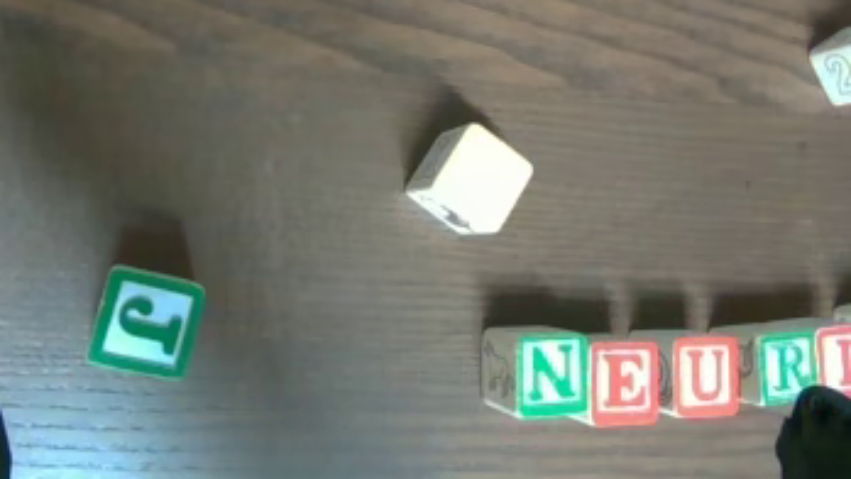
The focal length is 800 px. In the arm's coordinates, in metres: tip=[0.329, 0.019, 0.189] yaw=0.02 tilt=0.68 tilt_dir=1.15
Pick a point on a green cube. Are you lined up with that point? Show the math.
Green cube: pixel (150, 309)
Where the gripper would land if lowered straight down: (200, 324)
Error right in the image ≈ -0.019 m
Error up in the image ≈ 0.007 m
Image right, in the arm's axes = (cos(yaw), sin(yaw)) = (cos(0.02), sin(0.02)) = (1.000, 0.020)
Image up, in the arm's axes = (-sin(yaw), cos(yaw)) = (-0.020, 1.000)
Move = error right × image right + error up × image up = -0.019 × (1.000, 0.020) + 0.007 × (-0.020, 1.000) = (-0.019, 0.007) m
Goal = tip + move = (0.329, 0.019) + (-0.019, 0.007) = (0.310, 0.026) m
Distance to move = √((-0.019)² + 0.007²) = 0.02025 m
Lined up (within 0.02 m)? 0.02025 ≥ 0.02, so no
